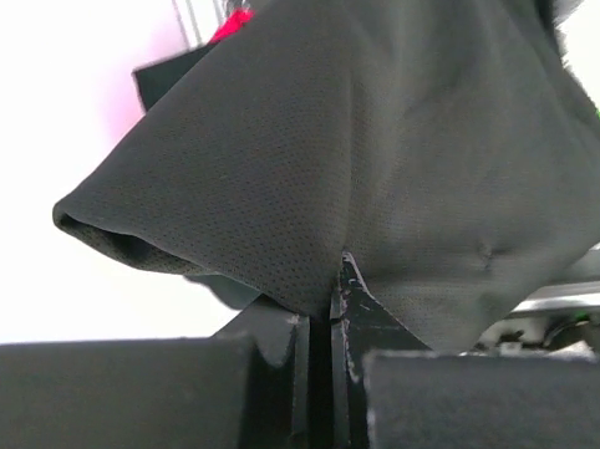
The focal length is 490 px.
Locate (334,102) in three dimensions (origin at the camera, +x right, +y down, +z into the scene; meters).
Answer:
(0.010, -0.036, 0.140)

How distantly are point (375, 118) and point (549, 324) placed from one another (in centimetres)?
33.3

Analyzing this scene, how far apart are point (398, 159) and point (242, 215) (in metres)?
0.09

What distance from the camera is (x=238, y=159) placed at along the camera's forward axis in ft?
0.39

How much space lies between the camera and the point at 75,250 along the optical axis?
0.29 meters

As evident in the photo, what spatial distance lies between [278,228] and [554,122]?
0.797 ft

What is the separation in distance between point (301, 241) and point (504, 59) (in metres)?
0.21

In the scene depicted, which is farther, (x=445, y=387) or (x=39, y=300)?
(x=39, y=300)

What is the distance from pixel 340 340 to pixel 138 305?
28.2 cm

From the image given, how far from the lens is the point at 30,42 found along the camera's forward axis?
27.8 cm

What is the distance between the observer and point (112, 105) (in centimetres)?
33.3

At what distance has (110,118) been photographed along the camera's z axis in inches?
12.99

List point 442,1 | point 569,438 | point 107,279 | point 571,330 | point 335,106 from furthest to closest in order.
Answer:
point 571,330, point 107,279, point 442,1, point 335,106, point 569,438

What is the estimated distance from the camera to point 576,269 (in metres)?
0.39

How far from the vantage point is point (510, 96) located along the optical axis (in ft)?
0.84

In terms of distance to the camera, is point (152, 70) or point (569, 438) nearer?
point (569, 438)

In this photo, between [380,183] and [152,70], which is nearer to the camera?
[380,183]

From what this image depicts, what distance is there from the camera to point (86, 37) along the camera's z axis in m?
0.32

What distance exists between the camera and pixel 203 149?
0.12 m

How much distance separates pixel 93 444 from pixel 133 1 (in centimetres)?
39.3

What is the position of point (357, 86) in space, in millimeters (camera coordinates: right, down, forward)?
(19, -44, 152)

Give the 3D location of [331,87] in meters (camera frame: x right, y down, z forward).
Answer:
(0.010, -0.041, 0.143)

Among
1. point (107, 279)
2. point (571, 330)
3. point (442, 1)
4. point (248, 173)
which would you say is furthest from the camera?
point (571, 330)
